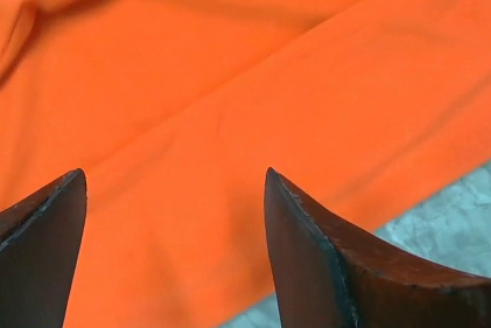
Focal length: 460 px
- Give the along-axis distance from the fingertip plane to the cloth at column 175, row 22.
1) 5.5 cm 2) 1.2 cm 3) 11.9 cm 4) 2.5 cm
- 3
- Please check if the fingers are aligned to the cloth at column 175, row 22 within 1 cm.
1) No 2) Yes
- 1
